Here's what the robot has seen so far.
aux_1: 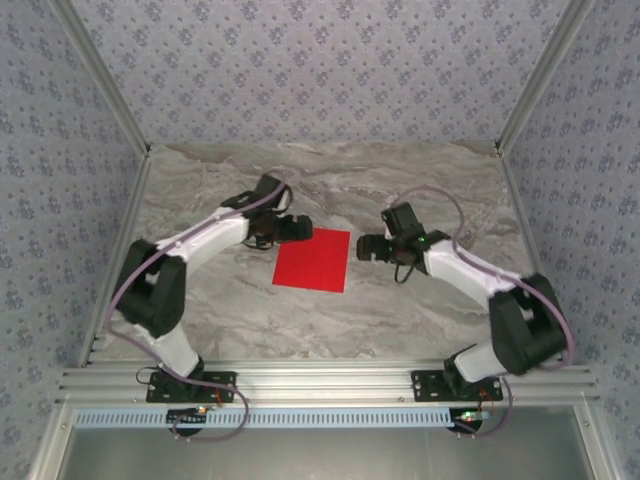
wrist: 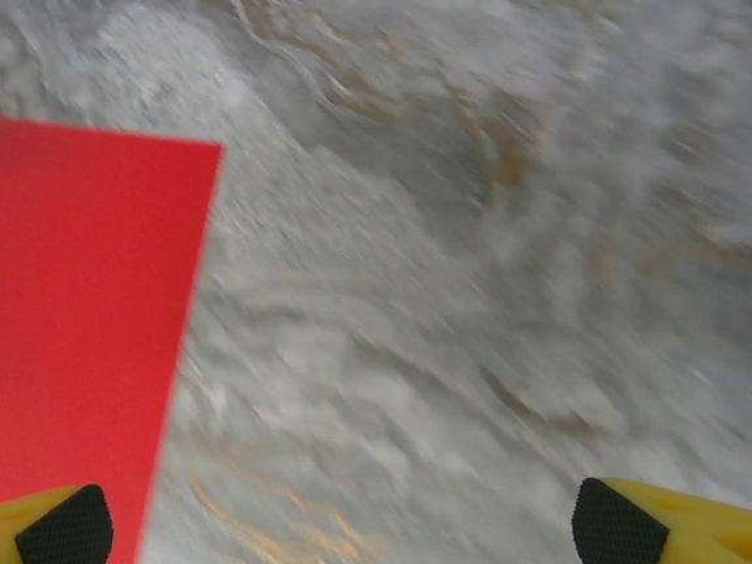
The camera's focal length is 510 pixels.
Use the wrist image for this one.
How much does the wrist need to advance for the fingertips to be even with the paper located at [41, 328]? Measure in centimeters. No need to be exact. 10
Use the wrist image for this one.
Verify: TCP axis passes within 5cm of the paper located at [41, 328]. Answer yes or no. No.
